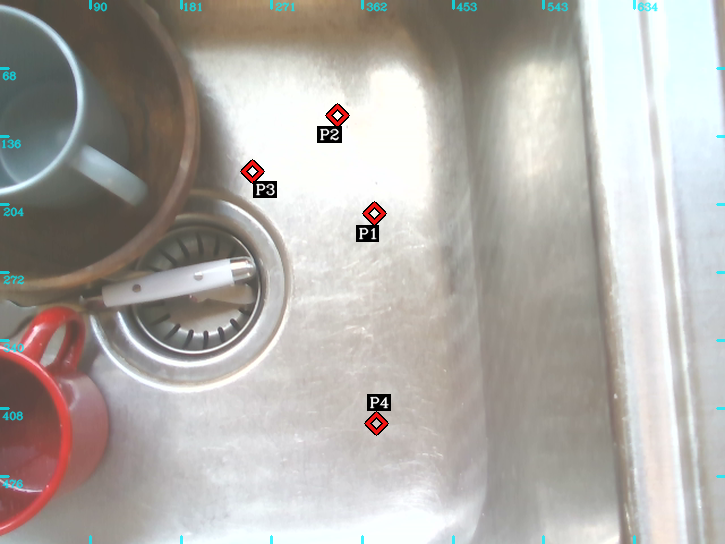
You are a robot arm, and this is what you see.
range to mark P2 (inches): 13.3
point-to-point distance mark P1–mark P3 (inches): 2.5
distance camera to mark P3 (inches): 13.2
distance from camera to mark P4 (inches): 13.0
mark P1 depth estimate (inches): 13.3
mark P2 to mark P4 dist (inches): 6.0
